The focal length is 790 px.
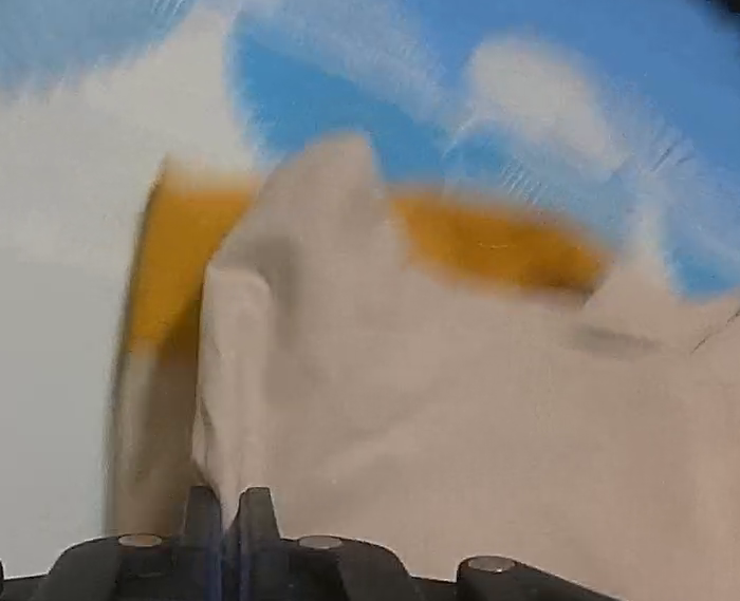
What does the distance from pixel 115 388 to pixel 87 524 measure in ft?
0.15

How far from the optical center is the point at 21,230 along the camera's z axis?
24.7 centimetres

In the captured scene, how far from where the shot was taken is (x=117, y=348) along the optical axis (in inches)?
9.54

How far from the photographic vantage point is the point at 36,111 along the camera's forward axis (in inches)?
11.02

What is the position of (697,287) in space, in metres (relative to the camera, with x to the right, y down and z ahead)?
(0.209, -0.008, 0.470)

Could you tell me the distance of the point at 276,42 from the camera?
38.7cm

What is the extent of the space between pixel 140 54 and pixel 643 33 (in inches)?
21.79

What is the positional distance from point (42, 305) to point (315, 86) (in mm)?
197

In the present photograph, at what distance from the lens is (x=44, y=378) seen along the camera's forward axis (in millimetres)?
223

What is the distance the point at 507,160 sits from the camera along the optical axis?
43.4 cm

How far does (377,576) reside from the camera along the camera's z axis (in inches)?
3.78

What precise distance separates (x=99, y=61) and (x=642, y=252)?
12.70 inches

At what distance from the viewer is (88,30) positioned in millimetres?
322

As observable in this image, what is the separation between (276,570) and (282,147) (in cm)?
26.0

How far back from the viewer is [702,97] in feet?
2.28

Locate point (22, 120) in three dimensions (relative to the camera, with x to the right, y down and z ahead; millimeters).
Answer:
(-130, -70, 274)

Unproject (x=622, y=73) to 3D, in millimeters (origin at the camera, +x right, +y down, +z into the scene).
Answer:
(214, -185, 612)
